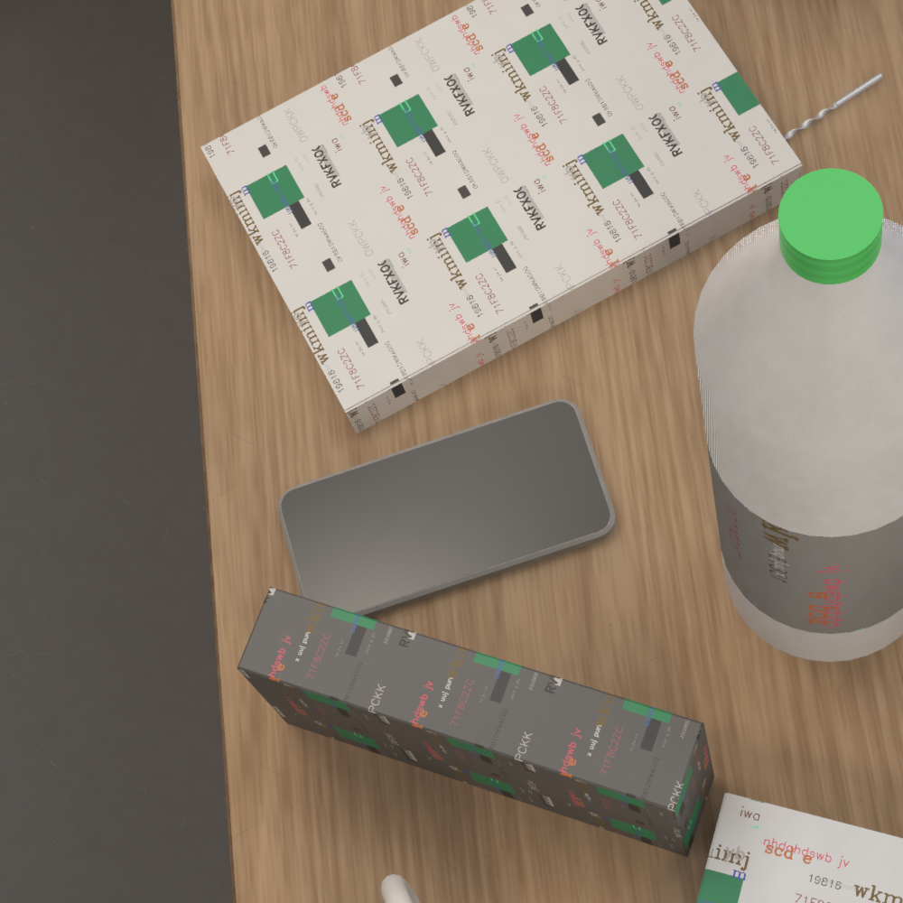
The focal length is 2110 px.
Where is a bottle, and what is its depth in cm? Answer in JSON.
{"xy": [809, 419], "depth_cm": 66.2}
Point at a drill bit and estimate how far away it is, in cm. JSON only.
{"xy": [836, 105], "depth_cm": 97.6}
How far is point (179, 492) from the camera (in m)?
1.793
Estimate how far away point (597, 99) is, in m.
0.972
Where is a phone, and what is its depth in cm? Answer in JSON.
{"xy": [448, 511], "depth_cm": 92.6}
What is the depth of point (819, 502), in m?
0.710
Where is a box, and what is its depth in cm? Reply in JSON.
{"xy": [482, 720], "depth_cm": 80.6}
